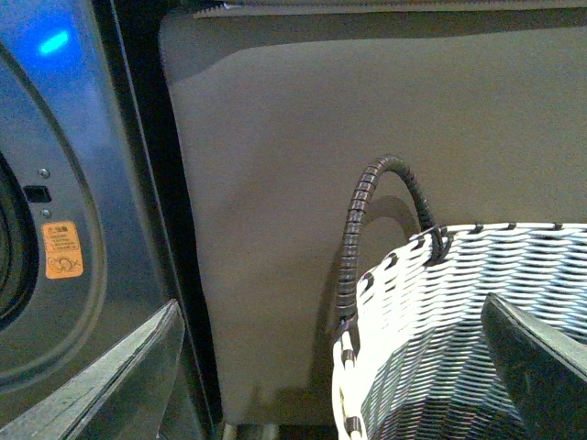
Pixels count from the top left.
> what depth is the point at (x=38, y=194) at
12.0 in
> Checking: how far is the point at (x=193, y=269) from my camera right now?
15.1 in
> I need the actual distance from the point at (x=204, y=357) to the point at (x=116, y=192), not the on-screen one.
9.6 in
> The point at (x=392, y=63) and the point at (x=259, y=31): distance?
3.9 in
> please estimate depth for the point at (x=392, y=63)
10.5 in
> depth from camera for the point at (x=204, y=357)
17.6 in
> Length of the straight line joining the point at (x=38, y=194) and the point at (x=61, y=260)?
2.7 in
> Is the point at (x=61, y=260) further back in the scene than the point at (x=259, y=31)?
yes
